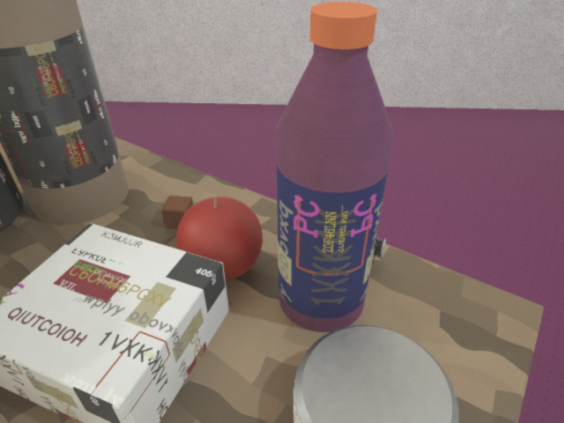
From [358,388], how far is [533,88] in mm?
2974

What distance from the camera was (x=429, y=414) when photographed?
0.212 m

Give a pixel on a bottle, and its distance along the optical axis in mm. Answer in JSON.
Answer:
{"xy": [331, 173], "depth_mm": 211}

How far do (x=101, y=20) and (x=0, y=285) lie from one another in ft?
8.688

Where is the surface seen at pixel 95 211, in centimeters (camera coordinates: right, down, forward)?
(-16.8, 0.0, 38.5)

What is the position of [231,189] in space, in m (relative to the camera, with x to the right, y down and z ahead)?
(-0.050, -0.021, 0.424)

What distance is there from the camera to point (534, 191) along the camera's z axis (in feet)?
6.637

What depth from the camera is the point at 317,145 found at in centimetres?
20.7

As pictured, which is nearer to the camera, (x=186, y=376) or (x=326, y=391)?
(x=326, y=391)

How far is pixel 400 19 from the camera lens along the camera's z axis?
95.89 inches

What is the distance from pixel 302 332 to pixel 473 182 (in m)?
2.026

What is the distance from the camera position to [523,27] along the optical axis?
2424 millimetres

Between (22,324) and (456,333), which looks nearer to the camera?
(22,324)

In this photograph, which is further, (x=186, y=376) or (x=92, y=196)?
(x=92, y=196)

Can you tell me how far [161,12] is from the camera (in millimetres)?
2487

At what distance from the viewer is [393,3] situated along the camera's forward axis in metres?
2.384

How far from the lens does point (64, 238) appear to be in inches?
14.53

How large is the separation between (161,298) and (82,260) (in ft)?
0.219
